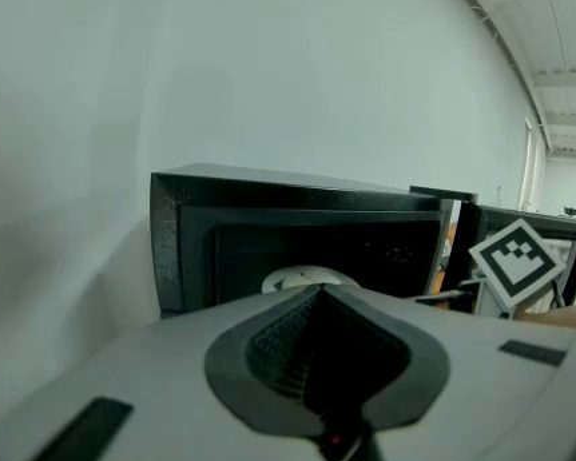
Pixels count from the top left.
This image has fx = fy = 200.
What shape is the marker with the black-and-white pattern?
It is a square, tilted so that it looks like a diamond.
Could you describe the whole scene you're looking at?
Your gripper is pointed over a pale surface toward a dark, boxy appliance that looks like a microwave, standing open against a plain wall. Something pale and round, like a plate, is at the front of its opening. To the right there is a tilted black-and-white marker, and a white ceiling with beams shows in the upper right.
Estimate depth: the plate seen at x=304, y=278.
317 mm
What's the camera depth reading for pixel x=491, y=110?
967 mm
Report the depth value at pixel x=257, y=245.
510 mm
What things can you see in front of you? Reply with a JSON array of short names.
["dark microwave-like appliance with its door open", "pale round plate", "black-and-white square marker", "white table surface", "pale wall", "dark gripper fingers"]
